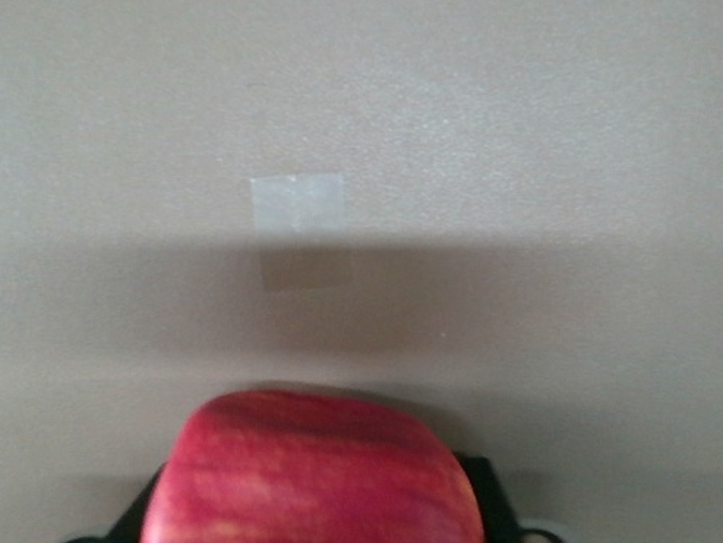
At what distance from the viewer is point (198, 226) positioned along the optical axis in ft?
0.480

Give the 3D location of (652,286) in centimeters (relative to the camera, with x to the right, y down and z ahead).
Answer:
(7.4, 0.4, 14.4)

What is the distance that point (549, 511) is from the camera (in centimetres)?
15.0

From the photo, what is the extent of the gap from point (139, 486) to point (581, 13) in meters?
0.168

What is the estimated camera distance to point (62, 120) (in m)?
0.144

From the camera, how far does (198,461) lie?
0.343ft

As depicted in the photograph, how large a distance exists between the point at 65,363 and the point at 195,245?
4.8 centimetres

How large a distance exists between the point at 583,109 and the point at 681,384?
75 millimetres

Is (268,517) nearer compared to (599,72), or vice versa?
(268,517)

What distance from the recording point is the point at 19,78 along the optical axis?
144mm

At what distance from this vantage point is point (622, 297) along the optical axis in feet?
0.474

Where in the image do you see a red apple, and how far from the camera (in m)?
(312, 510), 0.098 m

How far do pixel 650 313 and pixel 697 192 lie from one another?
0.033 meters

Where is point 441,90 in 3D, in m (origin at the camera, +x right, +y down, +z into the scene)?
(0.020, -0.045, 0.141)

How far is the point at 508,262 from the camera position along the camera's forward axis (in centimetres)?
14.4

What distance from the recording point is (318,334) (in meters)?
0.148
